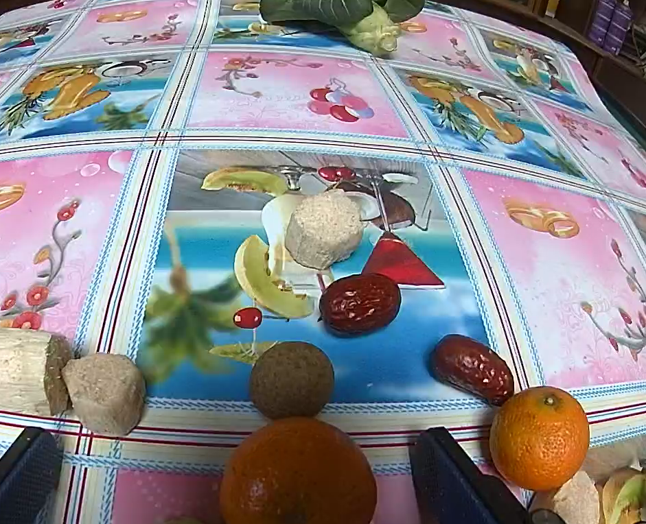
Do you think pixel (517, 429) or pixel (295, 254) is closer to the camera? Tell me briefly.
Closer: pixel (517, 429)
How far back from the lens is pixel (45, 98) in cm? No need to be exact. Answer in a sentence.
That's 22cm.
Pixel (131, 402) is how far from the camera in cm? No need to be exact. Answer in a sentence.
The depth is 10cm.
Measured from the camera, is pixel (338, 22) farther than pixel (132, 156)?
Yes.
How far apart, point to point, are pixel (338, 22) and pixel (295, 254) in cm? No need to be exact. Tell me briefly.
Roughly 26cm in a straight line.
